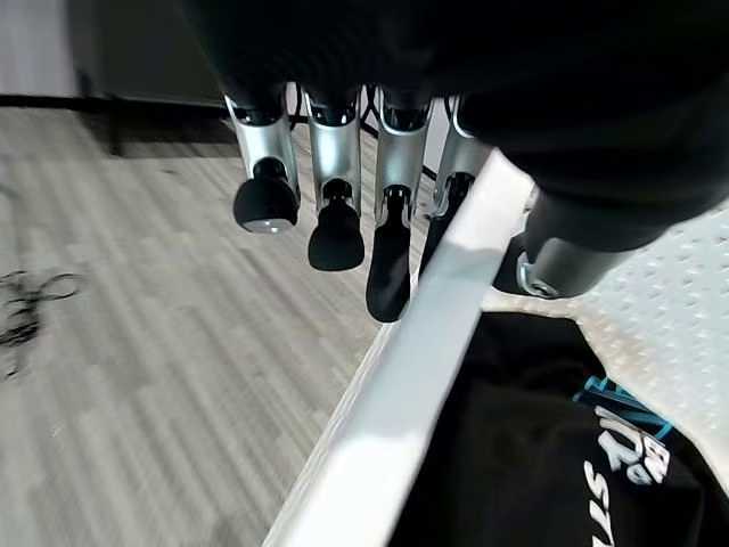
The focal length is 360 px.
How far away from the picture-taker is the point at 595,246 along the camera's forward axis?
0.078 metres

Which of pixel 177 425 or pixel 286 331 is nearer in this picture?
pixel 177 425

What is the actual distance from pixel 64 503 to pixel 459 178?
83.4 centimetres

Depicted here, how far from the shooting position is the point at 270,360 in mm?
964

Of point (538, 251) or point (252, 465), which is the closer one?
point (538, 251)

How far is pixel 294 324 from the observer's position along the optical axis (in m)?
1.094

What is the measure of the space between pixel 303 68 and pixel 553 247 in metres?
0.066

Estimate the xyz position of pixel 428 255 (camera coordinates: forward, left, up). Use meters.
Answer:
(0.113, -0.018, 0.012)

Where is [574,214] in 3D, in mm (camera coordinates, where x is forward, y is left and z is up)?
(74, -43, 16)

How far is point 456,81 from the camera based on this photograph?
6.2 cm

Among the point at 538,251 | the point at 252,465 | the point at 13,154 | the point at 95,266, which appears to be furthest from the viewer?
the point at 13,154

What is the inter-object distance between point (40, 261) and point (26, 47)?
0.971 m

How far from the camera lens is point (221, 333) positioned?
97.5cm

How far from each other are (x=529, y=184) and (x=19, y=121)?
2.008 metres

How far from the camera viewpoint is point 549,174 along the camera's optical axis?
0.069 metres

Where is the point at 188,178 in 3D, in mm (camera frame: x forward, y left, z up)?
(1502, 774, 487)

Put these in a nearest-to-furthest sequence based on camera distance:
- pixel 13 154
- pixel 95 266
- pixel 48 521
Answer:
1. pixel 48 521
2. pixel 95 266
3. pixel 13 154

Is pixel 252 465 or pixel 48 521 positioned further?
pixel 252 465

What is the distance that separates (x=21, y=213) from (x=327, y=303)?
941 millimetres

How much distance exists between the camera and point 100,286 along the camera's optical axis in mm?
948

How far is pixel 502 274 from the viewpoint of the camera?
10.4cm

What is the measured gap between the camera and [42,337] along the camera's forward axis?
794mm

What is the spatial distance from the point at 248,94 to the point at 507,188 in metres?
0.077
